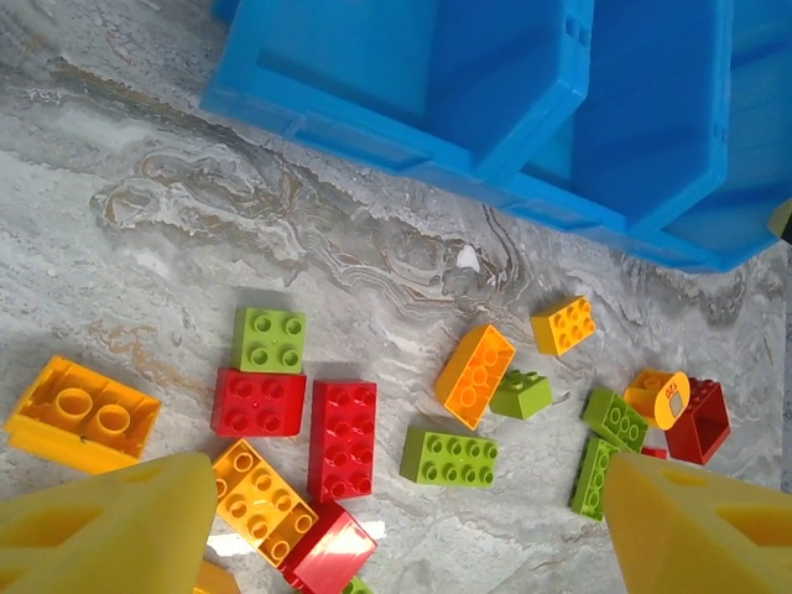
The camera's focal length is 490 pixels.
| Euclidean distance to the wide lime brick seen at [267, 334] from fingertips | 16.7 cm |
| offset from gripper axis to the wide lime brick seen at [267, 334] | Left 7.0 cm and down 5.0 cm |
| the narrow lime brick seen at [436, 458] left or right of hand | Right |
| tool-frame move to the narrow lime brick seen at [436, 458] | Right 1.8 cm, down 14.9 cm and forward 16.1 cm |
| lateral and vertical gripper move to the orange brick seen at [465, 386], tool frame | Right 3.8 cm and down 11.5 cm |
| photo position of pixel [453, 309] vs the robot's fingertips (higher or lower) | Higher |
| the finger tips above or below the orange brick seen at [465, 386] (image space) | Below |
